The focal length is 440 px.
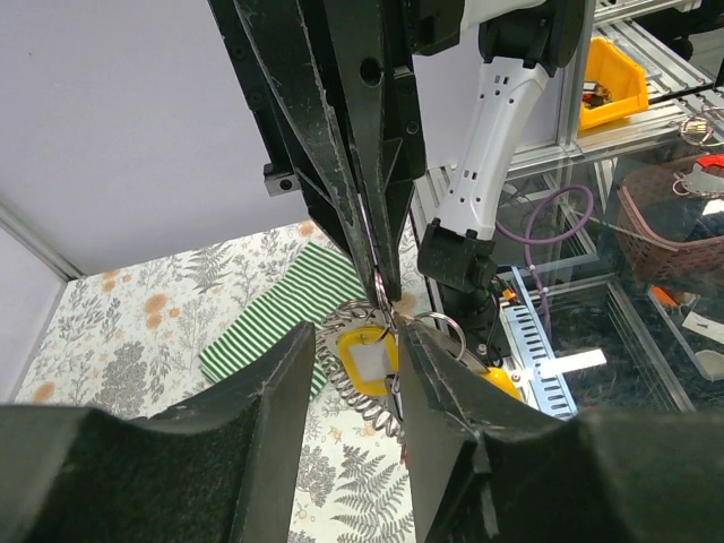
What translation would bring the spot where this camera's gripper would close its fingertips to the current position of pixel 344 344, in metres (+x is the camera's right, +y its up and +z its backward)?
(-0.004, -0.008, -0.023)

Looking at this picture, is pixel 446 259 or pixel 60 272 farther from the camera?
pixel 60 272

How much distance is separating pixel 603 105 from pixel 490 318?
53.6 centimetres

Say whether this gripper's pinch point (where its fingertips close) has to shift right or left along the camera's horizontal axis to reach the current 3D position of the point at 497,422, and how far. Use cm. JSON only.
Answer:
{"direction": "right", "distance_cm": 2.4}

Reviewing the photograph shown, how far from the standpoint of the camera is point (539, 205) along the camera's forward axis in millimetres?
708

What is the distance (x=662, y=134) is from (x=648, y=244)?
271 mm

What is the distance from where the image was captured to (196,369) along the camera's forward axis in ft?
2.206

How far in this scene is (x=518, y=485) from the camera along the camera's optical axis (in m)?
0.047

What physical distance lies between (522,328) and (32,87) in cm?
79.8

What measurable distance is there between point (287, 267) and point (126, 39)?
410 millimetres

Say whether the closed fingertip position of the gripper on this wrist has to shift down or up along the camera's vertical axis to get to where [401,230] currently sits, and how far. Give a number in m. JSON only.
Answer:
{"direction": "up", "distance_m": 0.038}

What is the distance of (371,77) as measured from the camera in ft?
0.516

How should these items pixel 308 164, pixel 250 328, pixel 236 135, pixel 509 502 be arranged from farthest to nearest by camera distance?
pixel 236 135
pixel 250 328
pixel 308 164
pixel 509 502

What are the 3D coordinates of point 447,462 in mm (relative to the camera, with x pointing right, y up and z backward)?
(13, -29, -69)

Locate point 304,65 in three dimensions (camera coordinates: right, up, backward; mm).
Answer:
(-21, 75, -153)

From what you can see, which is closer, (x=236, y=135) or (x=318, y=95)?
(x=318, y=95)

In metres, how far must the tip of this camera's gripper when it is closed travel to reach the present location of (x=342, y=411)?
0.450

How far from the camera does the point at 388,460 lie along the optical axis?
517 mm

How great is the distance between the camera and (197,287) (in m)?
0.789

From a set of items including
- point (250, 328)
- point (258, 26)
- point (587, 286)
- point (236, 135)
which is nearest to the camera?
point (258, 26)

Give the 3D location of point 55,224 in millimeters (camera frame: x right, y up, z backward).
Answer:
(-600, 103, -845)

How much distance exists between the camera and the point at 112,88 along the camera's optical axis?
0.669m

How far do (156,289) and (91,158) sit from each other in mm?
250

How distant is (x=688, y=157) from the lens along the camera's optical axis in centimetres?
70.4

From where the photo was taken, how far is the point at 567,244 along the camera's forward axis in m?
0.655

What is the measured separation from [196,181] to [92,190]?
0.624 feet

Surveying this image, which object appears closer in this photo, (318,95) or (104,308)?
(318,95)
